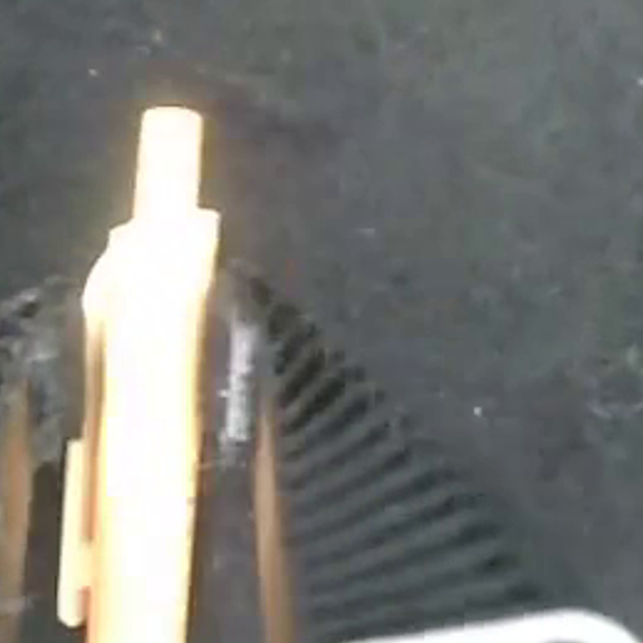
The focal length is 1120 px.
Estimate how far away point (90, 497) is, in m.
0.120
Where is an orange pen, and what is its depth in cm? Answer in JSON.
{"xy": [137, 428], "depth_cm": 11.6}
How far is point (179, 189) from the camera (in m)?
0.121
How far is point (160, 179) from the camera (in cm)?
12.0
